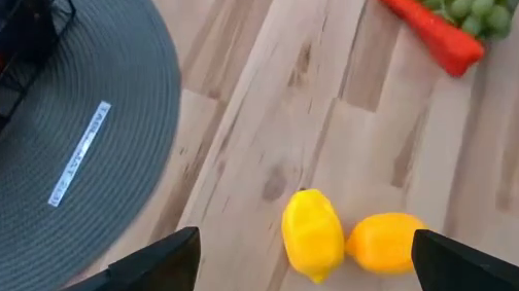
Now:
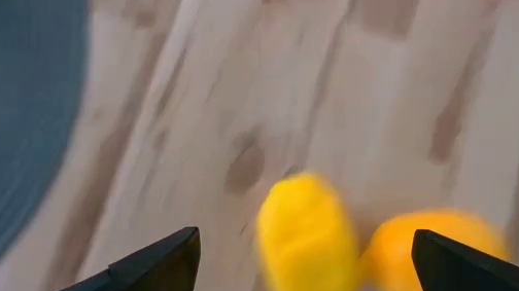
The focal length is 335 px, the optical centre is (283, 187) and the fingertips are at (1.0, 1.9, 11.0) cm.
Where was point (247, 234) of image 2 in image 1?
[274, 229]
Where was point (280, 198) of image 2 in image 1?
[298, 202]
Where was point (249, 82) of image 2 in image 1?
[277, 135]
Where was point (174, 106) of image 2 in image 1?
[230, 147]
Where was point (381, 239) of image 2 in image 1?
[360, 229]
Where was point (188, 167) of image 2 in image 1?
[238, 185]
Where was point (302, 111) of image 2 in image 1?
[309, 153]
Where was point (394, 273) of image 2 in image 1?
[368, 251]
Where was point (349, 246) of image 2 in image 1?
[338, 235]
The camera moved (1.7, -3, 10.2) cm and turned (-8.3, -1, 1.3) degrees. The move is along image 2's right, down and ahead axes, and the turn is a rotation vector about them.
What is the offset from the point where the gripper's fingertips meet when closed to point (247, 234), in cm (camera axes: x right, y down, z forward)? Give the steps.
Match in image 1: (274, 229)
Lens distortion: small
Without the rotation = (274, 229) rotated by (8.3, 1, -1.3) degrees = (280, 180)
Disparity in y = 180 − 234 = -54 px
Pixels from centre = 180 − 187 = -7 px
Depth = (focal length × move down − pixels from centre × move ahead) / disparity = (335 × (-3) − (-7) × 10.2) / (-54) = (-1005 − (-71.4)) / (-54) = -933.6 / (-54) = 17.3 cm
Right of the camera = (x − centre x) × depth / focal length = (247 − 283) × 17.3 / 335 = -1.9 cm
Down from the camera = (y − centre y) × depth / focal length = (234 − 187) × 17.3 / 335 = 2.4 cm
Offset = (right, down, depth) − fingertips = (-1.9, 2.4, 17.3) − (1.0, 1.9, 11.0) = (-2.9, 0.5, 6.3) cm
Between the fingers? no
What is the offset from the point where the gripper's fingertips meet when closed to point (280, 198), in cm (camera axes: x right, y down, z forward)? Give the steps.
Match in image 1: (298, 202)
Lens distortion: small
Without the rotation = (298, 202) rotated by (8.3, 1, -1.3) degrees = (304, 153)
Disparity in y = 153 − 198 = -45 px
Pixels from centre = 153 − 187 = -34 px
Depth = (focal length × move down − pixels from centre × move ahead) / disparity = (335 × (-3) − (-34) × 10.2) / (-45) = (-1005 − (-346.8)) / (-45) = -658.2 / (-45) = 14.6 cm
Right of the camera = (x − centre x) × depth / focal length = (280 − 283) × 14.6 / 335 = -0.1 cm
Down from the camera = (y − centre y) × depth / focal length = (198 − 187) × 14.6 / 335 = 0.5 cm
Offset = (right, down, depth) − fingertips = (-0.1, 0.5, 14.6) − (1.0, 1.9, 11.0) = (-1.1, -1.4, 3.6) cm
Between the fingers? no
